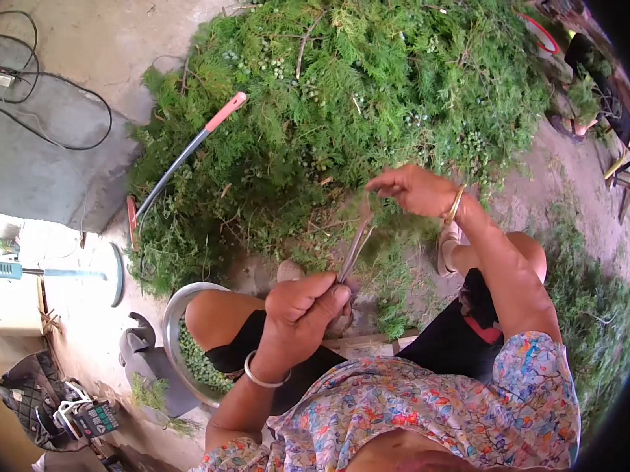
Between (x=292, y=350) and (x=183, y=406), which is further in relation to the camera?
(x=183, y=406)

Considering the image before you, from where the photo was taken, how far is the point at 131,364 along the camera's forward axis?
63.9 cm

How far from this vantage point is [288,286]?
208 millimetres

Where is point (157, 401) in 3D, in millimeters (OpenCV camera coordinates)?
(-544, 613, 580)

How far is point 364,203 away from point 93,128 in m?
1.111

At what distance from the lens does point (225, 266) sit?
2.815 ft

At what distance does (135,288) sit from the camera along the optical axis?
0.981 m

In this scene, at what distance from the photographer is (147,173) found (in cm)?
75.3

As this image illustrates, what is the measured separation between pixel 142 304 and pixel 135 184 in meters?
0.605

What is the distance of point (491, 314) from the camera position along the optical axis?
269mm

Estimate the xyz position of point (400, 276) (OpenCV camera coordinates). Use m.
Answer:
(0.266, 0.126, 0.708)

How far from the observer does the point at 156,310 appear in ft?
3.031

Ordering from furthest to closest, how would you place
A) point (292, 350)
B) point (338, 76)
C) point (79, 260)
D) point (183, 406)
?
point (79, 260)
point (183, 406)
point (338, 76)
point (292, 350)

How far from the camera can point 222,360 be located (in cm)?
37.1

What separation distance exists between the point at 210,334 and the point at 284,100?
553mm

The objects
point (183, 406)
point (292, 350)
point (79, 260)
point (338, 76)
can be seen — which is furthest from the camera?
point (79, 260)

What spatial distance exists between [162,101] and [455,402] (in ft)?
3.116

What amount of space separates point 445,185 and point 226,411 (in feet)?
1.316

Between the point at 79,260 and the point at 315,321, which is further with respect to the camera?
the point at 79,260

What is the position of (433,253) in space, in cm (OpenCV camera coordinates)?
(36.9, 5.6, 69.2)

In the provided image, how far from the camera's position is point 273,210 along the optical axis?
798 mm

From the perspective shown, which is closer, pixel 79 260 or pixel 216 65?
pixel 216 65

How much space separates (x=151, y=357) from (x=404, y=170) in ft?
3.223
